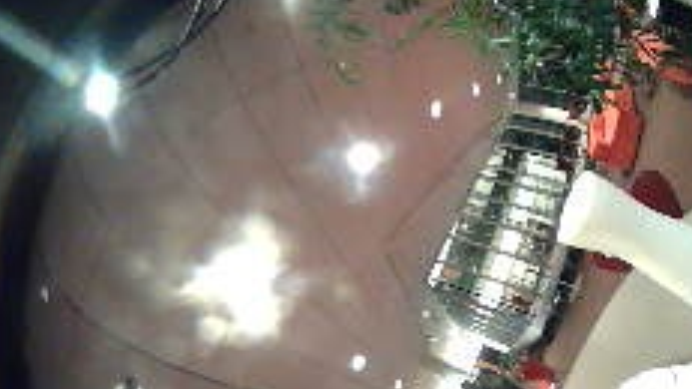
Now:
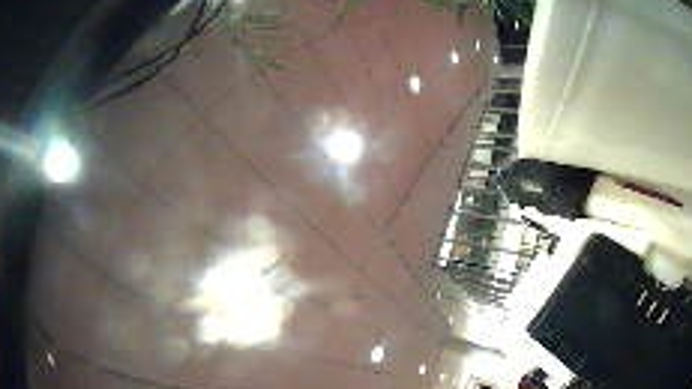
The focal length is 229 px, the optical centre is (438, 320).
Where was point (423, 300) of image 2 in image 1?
[410, 317]
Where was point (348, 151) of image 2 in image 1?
[365, 160]
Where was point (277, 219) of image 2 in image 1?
[288, 214]
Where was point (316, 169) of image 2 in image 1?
[332, 172]
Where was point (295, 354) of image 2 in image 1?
[279, 350]
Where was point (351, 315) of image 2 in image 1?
[340, 321]
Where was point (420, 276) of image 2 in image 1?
[410, 294]
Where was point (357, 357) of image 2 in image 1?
[338, 364]
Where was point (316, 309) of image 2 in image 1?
[307, 309]
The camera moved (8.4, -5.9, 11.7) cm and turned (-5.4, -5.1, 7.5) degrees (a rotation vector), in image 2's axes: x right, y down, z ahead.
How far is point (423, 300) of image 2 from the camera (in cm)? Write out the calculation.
In image 1: (410, 317)
Lens distortion: small
Without the rotation = (410, 317) rotated by (5.4, 5.1, -7.5) degrees = (429, 298)
Shift in x = 429 - 423 = 6 px, too small to triangulate
Estimated depth ≈ 442.5 cm
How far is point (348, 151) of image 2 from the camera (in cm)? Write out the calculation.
In image 1: (365, 160)
Lens distortion: too large to triangulate
Estimated depth ≈ 197.8 cm
